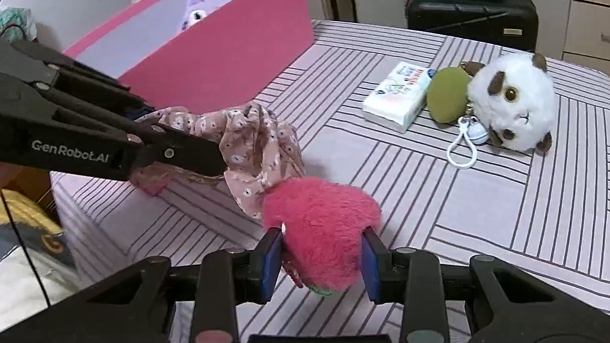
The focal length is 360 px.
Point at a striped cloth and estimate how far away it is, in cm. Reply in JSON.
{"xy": [560, 216], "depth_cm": 20.8}
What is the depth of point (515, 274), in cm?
7.7
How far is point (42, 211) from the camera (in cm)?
83.3
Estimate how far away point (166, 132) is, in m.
0.159
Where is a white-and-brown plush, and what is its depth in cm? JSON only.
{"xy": [512, 97], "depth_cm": 22.1}
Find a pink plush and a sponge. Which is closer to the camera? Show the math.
Pink plush: at (323, 216), depth ≈ 13.8 cm
Sponge: at (445, 94), depth ≈ 28.2 cm
Comparison: 13.8 < 28.2
Closer: pink plush
